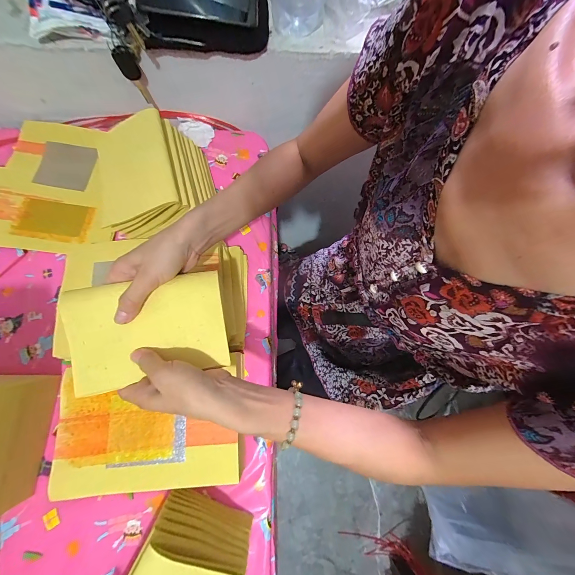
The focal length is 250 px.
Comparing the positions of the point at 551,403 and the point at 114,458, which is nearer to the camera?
the point at 551,403

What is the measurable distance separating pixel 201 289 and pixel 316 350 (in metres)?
0.367

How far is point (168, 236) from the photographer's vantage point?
0.269m

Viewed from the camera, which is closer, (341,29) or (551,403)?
(551,403)

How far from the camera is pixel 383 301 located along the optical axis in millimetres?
329

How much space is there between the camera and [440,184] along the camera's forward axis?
0.202 meters

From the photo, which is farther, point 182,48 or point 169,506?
point 182,48

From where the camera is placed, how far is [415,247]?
251 mm

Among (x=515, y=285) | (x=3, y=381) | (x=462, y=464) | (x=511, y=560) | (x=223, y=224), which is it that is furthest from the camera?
(x=511, y=560)

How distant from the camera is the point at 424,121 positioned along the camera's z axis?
211 millimetres

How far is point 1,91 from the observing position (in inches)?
18.07

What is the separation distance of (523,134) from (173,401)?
315mm

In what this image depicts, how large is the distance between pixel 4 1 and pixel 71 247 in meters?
0.409

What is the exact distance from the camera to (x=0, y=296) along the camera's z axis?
42.7cm

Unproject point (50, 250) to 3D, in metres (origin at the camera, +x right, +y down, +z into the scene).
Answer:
(-0.418, -0.065, 0.448)

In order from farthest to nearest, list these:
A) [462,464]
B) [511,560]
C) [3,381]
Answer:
[511,560] > [3,381] > [462,464]

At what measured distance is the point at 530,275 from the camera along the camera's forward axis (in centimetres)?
15.8

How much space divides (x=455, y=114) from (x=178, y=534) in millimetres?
494

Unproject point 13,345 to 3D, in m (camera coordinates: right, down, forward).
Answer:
(-0.440, 0.093, 0.407)

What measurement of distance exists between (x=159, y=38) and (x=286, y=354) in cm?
62.1

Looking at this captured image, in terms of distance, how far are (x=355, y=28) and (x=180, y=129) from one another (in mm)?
344

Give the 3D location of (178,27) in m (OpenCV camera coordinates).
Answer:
(-0.157, -0.373, 0.363)

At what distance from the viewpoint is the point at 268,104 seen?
47.8 centimetres
